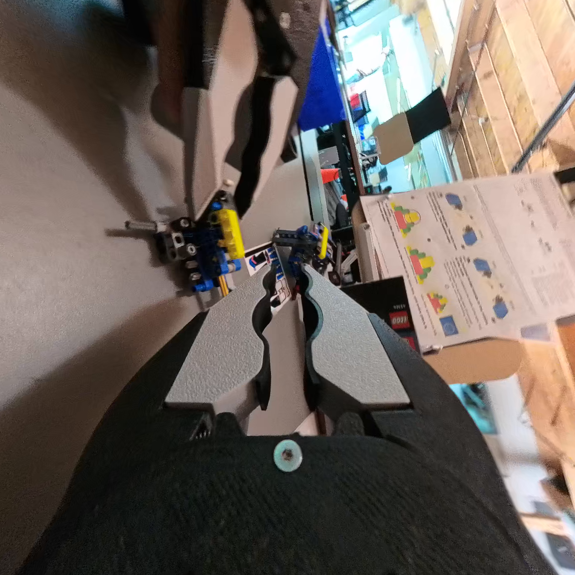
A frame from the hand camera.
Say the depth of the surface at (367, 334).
approx. 8.4 cm
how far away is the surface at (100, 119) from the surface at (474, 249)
approx. 52.3 cm
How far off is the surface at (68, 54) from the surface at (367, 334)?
approx. 20.1 cm
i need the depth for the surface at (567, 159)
approx. 332.7 cm
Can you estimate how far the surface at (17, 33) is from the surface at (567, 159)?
approx. 537.9 cm
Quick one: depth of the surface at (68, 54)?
approx. 12.5 cm
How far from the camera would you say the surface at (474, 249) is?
approx. 42.6 cm
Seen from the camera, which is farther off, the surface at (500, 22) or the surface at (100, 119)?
the surface at (500, 22)
